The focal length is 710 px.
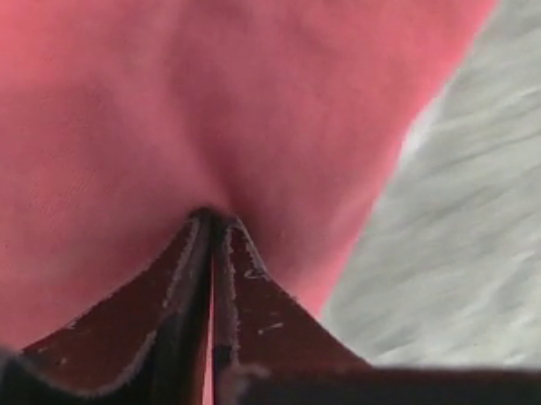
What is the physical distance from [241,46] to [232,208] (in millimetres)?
35

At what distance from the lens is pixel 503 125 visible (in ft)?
0.583

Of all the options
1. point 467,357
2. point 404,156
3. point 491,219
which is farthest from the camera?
point 467,357

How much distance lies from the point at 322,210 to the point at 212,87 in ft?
0.134

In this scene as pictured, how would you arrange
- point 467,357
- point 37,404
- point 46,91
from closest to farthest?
point 37,404 < point 46,91 < point 467,357

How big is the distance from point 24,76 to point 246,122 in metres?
0.044

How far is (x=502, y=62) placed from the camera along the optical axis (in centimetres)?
16.6

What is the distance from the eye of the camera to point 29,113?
0.123m

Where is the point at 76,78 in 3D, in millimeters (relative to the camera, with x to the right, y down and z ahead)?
(-34, -22, 123)

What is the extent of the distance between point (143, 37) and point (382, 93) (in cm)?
5.3

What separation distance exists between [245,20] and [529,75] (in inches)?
3.13

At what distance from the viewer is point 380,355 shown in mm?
208

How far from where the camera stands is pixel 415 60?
14.9cm

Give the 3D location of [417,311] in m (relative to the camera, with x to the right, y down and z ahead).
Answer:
(0.041, 0.030, 0.204)

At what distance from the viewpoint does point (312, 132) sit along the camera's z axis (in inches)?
5.78

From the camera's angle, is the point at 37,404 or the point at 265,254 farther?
the point at 265,254

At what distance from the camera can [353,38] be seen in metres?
0.140

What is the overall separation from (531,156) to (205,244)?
0.338ft

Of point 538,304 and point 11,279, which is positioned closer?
point 11,279

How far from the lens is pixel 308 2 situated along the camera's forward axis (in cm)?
13.3

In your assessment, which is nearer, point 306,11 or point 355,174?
point 306,11

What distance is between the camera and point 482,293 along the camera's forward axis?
0.212 m

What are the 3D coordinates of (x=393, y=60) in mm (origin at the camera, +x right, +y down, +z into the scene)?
(25, -30, 146)
